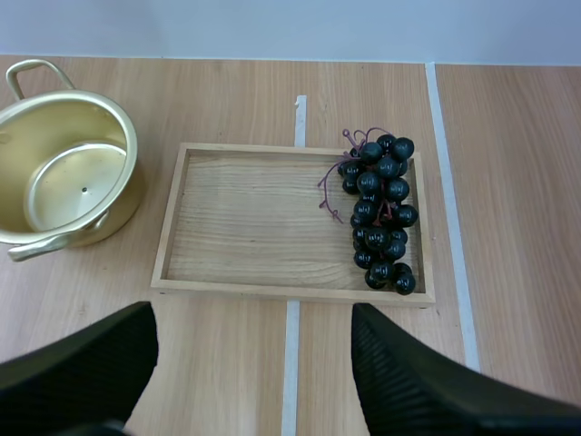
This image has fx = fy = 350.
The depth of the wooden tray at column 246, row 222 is 0.364 m.
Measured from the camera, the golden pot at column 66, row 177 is 0.384 m away.
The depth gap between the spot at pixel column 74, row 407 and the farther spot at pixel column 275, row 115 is 0.351 m.
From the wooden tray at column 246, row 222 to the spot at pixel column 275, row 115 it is 0.146 m.
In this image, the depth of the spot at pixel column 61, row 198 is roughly 0.375 m.
